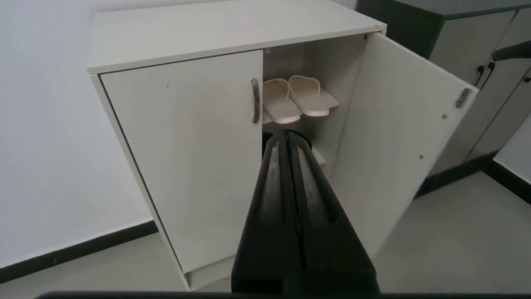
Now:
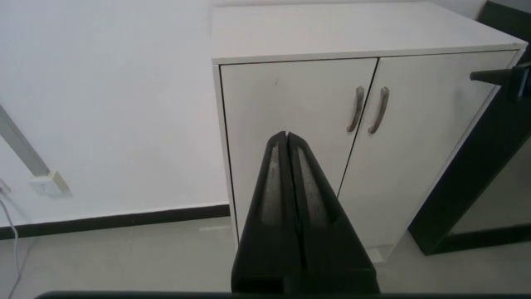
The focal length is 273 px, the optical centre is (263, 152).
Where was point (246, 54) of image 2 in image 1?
[126, 60]
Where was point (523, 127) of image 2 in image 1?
hidden
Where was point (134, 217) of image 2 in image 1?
[59, 254]
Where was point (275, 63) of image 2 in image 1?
[159, 66]
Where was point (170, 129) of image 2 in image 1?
[79, 151]
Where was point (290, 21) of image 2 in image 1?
[178, 22]
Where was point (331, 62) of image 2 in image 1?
[218, 59]
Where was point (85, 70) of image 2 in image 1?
out of view
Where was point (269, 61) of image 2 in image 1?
[153, 65]
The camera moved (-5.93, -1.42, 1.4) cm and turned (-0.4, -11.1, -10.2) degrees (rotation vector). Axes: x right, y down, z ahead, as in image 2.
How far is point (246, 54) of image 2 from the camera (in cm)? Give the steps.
In image 1: (126, 60)
Lens distortion: small
With the camera's turn undone = (126, 60) rotated by (0.4, 11.1, 10.2) degrees = (203, 47)
Disparity in x = 203 − 246 = -43 px
Pixels from centre = 203 − 263 = -60 px
Depth = (focal length × move right − pixels from centre × move ahead) / disparity = (273 × (-5.93) − (-60) × 1.4) / (-43) = (-1618.89 − (-84)) / (-43) = -1534.89 / (-43) = 35.7 cm
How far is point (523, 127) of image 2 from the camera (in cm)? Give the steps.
In image 1: hidden, so can't triangulate
Depth ≈ 56.1 cm
